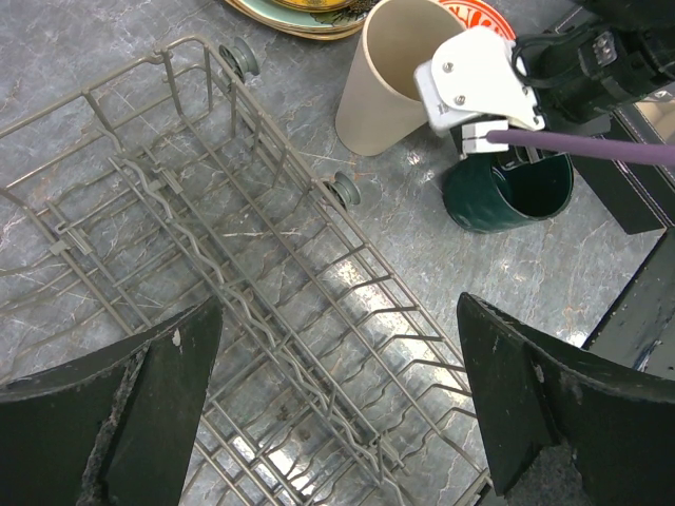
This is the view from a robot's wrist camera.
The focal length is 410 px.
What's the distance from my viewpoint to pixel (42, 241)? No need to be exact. 320 millimeters
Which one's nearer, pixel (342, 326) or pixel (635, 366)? pixel (342, 326)
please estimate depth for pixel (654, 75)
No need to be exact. 222 millimeters
